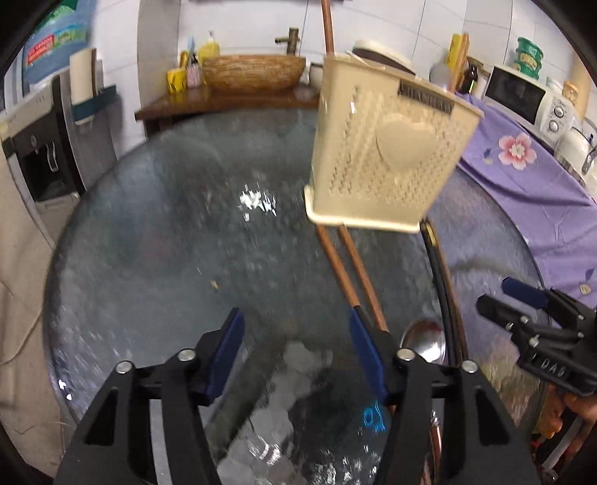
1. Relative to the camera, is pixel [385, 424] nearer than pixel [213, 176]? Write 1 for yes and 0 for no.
1
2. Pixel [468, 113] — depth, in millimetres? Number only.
123
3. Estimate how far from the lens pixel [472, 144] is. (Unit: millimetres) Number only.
593
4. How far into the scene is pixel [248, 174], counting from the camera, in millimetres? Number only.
276
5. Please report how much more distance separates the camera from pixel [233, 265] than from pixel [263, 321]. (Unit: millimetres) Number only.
28
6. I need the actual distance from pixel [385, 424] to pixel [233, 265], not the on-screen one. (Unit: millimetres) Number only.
169
